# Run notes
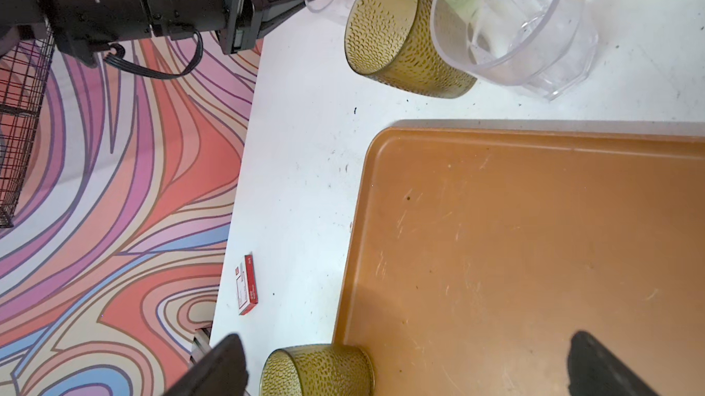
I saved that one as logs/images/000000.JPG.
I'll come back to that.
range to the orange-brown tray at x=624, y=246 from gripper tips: 0.17m
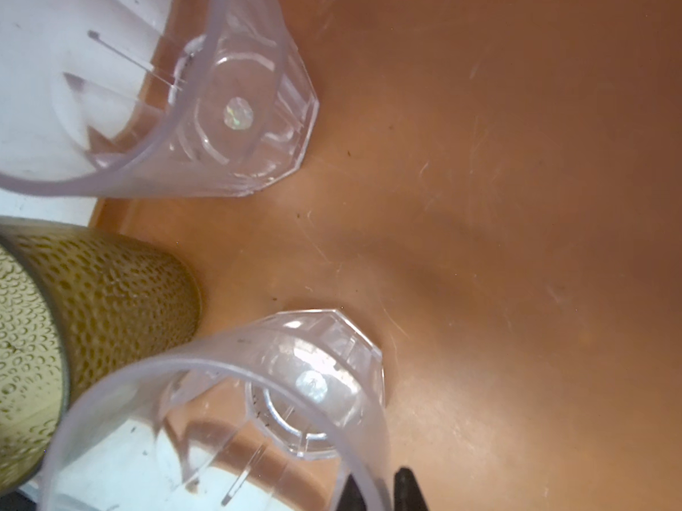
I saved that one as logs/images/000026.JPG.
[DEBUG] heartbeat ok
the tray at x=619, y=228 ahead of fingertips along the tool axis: 0.08m
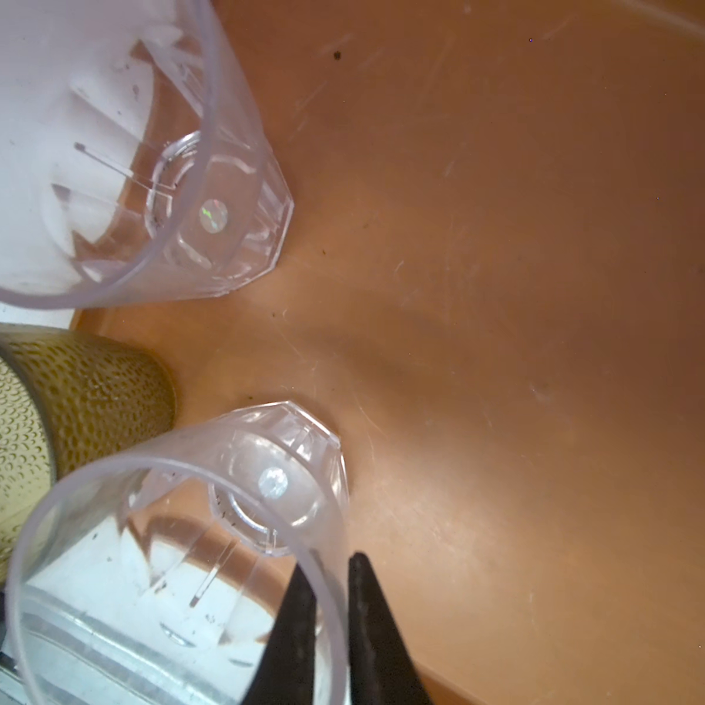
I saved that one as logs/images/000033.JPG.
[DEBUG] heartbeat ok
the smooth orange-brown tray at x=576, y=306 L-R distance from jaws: right: 0.10m
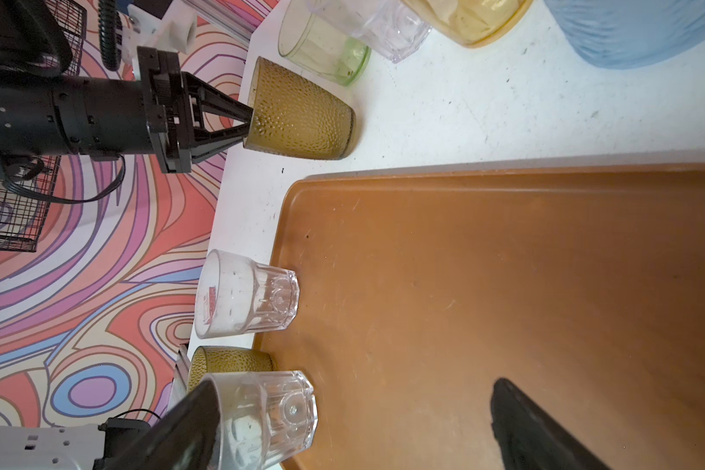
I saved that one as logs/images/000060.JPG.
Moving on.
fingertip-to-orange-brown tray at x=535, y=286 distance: 0.12m
